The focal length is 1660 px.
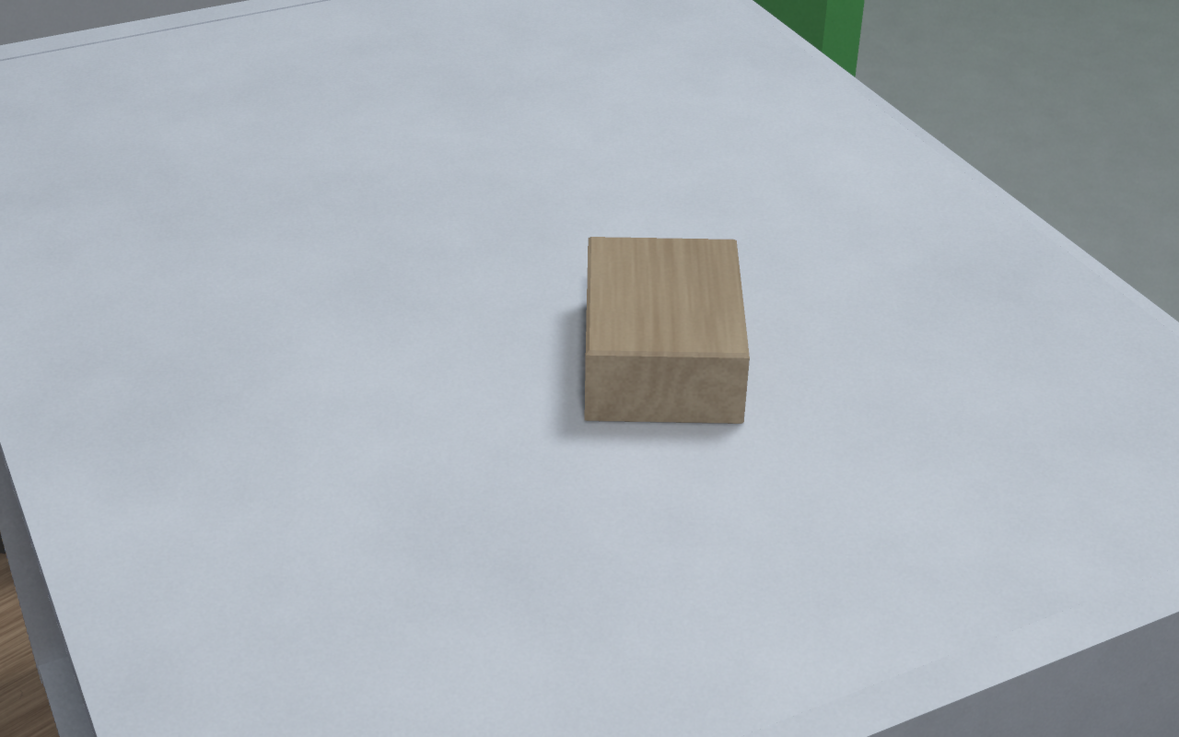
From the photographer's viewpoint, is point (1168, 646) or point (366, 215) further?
point (366, 215)

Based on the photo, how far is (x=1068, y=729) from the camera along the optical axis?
12.43 inches

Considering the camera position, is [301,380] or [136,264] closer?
[301,380]

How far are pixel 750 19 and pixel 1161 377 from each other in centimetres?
19.6

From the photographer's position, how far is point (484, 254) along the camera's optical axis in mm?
404

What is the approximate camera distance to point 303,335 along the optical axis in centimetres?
37.6

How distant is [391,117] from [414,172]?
0.102 feet

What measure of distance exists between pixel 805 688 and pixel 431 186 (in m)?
0.19

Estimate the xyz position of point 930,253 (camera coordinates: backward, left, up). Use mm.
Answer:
(-407, -83, 28)

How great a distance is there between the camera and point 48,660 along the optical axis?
0.61 meters

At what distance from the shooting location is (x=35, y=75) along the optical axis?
47.5 centimetres

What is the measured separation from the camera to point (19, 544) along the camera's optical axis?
579 millimetres

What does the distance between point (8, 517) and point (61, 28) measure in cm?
48.4

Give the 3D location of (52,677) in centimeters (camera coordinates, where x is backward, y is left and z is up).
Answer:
(-60.9, 19.6, -11.3)

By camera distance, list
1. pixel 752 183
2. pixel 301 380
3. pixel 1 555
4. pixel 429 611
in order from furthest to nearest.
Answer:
pixel 1 555 → pixel 752 183 → pixel 301 380 → pixel 429 611

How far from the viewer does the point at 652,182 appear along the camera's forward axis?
1.417 feet

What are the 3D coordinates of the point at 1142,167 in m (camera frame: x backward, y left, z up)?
(-2.420, -0.805, 0.293)

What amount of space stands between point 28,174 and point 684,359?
0.19m

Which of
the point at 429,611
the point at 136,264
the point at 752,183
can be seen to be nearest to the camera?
the point at 429,611

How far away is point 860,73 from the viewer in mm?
2645

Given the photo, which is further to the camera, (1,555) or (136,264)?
(1,555)

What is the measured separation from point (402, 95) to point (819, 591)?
21.8 cm

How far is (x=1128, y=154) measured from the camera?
8.036 ft
